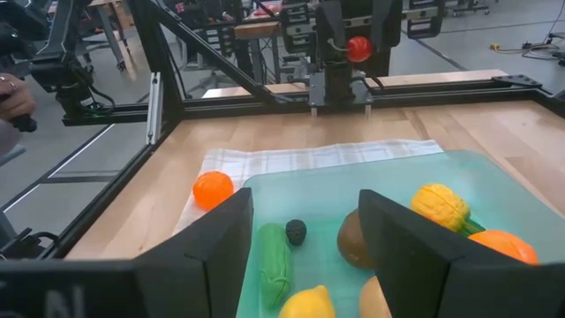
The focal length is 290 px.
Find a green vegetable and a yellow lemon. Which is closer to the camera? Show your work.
Green vegetable: pixel (275, 268), depth: about 25.7 cm
Yellow lemon: pixel (309, 304), depth: about 21.0 cm
Compare the depths: 21.0 < 25.7
Closer to the camera: yellow lemon
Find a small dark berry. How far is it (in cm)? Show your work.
Position in the image: (295, 229)
Opposite edges: (293, 220), (300, 244)
Size in the image = sqrt((300 - 293)^2 + (244 - 220)^2) = 25 px
True size: about 2.5 cm
Depth = focal length * true size / size in the image = 290 * 2.5 / 25 = 29.0 cm
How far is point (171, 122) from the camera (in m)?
0.616
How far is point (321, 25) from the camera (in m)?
0.333
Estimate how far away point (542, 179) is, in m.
0.358
